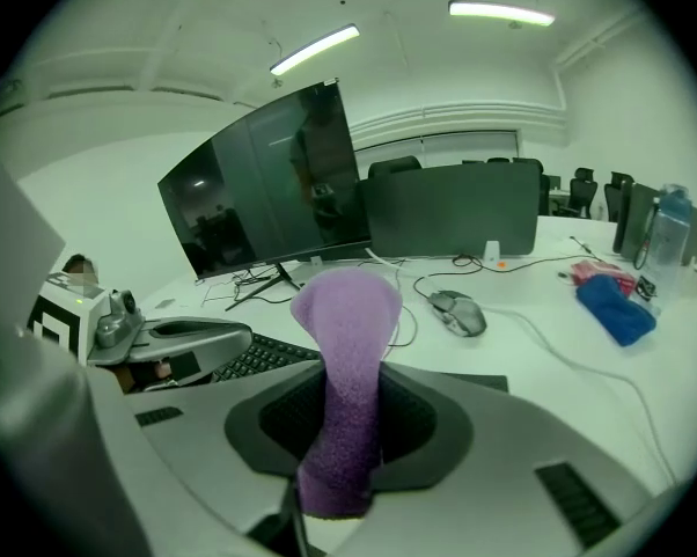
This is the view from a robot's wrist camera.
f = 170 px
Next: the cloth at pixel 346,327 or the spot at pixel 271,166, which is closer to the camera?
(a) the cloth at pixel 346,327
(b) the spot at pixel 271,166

a

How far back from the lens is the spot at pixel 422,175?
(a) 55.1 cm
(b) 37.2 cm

b

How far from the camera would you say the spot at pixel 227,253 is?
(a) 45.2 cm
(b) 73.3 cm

a

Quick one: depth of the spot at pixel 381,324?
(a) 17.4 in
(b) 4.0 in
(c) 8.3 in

b

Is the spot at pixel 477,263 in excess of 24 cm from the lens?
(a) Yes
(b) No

a

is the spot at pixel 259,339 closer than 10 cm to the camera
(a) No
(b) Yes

a

